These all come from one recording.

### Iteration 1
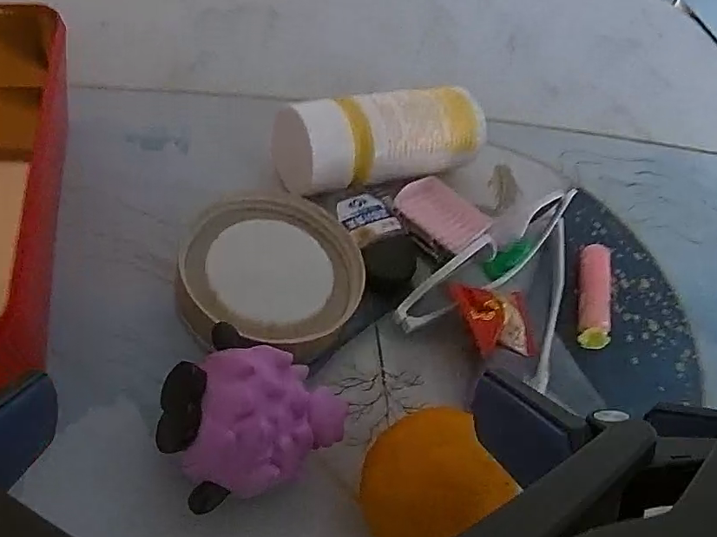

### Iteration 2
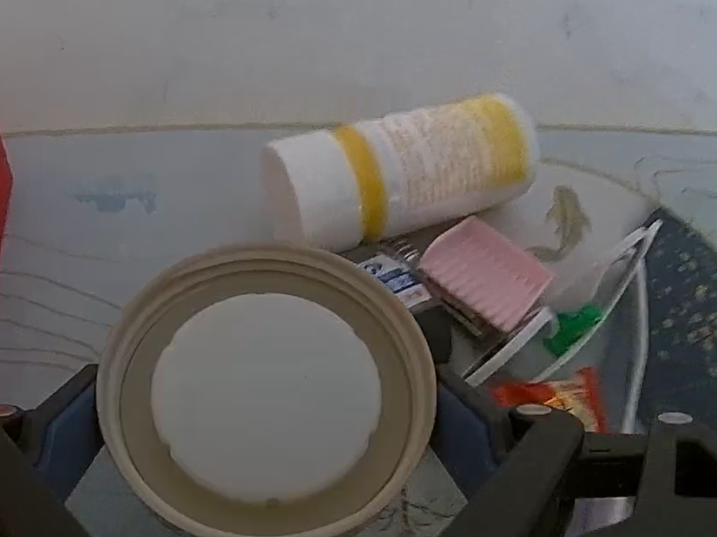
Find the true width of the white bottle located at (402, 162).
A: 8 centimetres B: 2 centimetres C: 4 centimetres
C
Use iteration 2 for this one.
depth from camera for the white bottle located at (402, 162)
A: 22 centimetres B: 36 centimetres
A
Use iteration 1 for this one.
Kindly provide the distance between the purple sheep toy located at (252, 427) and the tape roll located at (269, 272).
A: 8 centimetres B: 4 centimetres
A
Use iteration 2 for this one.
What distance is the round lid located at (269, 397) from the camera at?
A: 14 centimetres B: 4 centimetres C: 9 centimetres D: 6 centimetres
A
